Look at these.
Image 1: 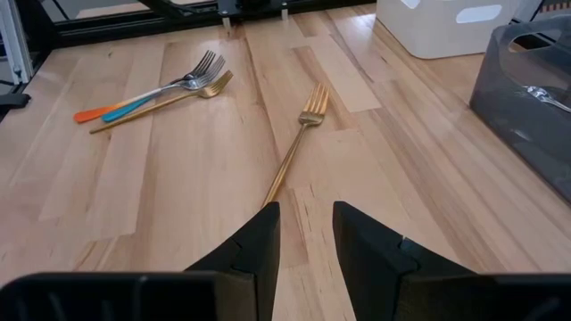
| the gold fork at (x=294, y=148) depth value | 30 centimeters |
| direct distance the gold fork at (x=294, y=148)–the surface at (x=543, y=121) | 22 centimeters |
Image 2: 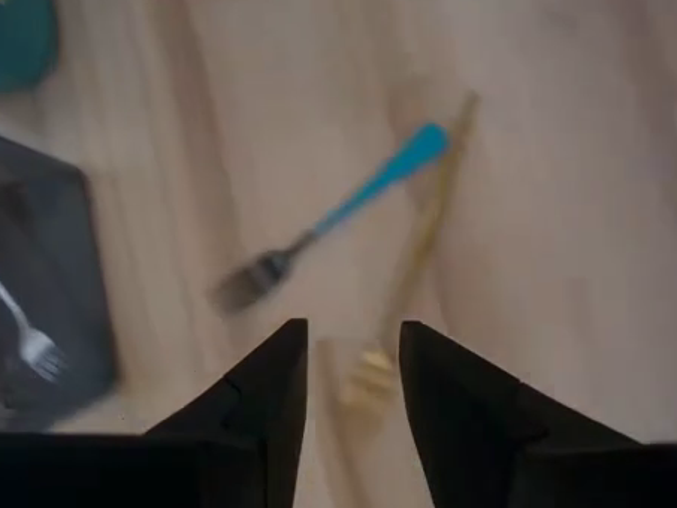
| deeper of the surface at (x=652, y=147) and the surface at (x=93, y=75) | The surface at (x=93, y=75) |
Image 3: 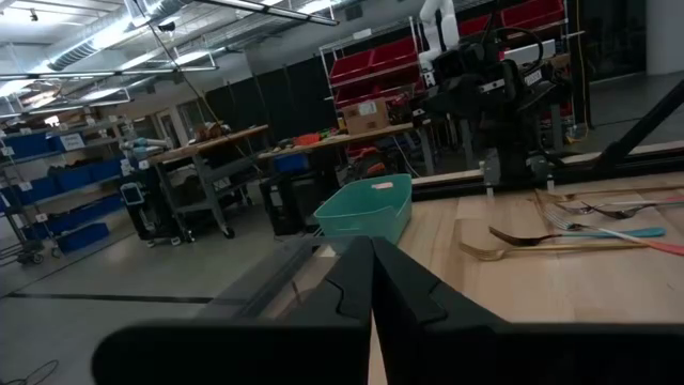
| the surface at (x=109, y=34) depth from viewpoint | 461 centimeters |
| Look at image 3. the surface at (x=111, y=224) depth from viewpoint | 531 centimeters |
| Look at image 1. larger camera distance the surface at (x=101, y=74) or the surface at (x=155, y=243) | The surface at (x=101, y=74) |
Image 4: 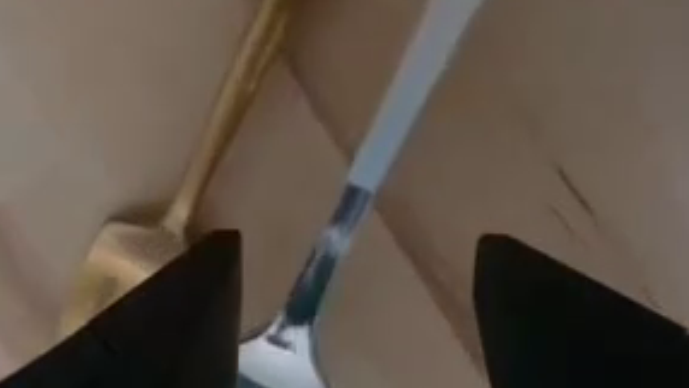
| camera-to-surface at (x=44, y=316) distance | 16 centimeters |
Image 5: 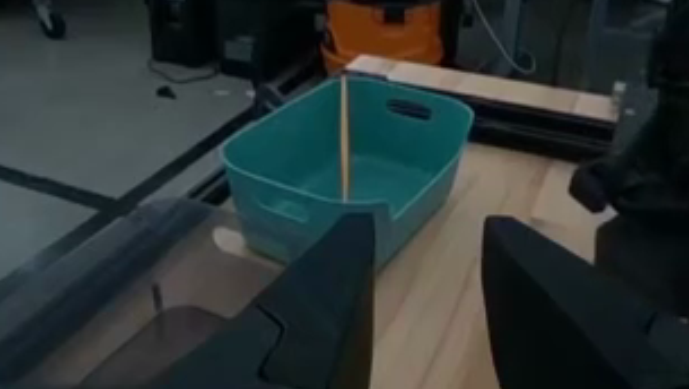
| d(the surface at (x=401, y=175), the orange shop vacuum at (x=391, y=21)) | 212 centimeters |
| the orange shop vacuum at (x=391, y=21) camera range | 270 centimeters |
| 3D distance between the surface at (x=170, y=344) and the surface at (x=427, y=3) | 239 centimeters |
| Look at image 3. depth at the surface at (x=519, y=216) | 57 centimeters |
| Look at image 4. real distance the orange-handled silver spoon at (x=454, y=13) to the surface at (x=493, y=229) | 4 centimeters |
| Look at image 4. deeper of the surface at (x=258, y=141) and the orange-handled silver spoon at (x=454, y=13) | The surface at (x=258, y=141) |
